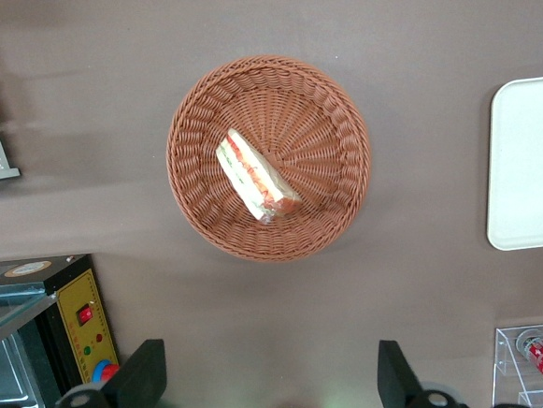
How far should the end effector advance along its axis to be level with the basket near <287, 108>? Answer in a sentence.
The axial distance from the jaws to the basket near <287, 108> is 15.9 in.
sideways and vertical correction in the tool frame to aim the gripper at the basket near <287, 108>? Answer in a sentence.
The alignment correction needed for the basket near <287, 108> in the gripper's frame is 0.3 in to the left and 6.6 in up.
